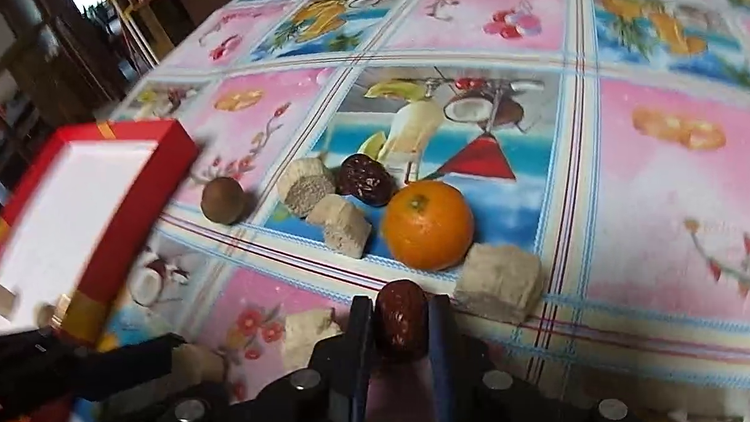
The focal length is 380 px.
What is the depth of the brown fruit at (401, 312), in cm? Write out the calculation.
Actual size: about 2.7 cm
Edges: (401, 280), (401, 362)
Size in pixels = 362 - 280 = 82 px
Distance from the camera = focal length * actual size / size in pixels = 380 * 2.7 / 82 = 12.5 cm
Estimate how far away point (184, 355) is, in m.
0.13
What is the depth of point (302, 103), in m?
0.23
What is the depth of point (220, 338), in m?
0.14
